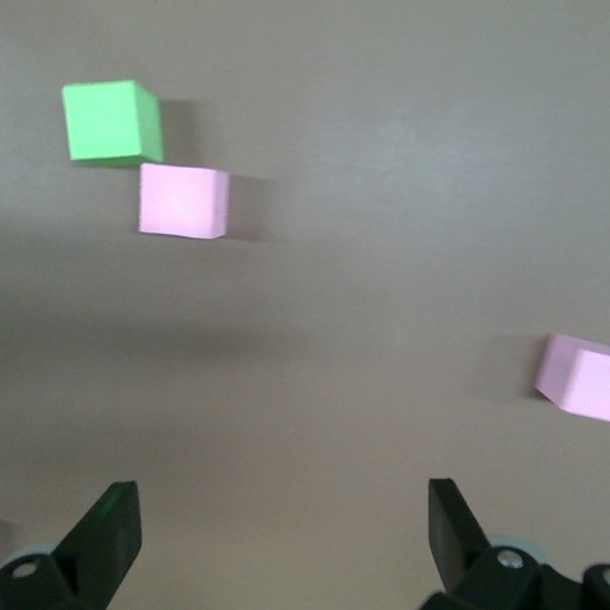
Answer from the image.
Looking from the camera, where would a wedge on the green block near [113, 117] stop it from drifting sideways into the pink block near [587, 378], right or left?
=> right
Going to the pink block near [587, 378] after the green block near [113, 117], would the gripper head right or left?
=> right
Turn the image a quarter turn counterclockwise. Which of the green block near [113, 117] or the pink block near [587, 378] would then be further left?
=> the green block
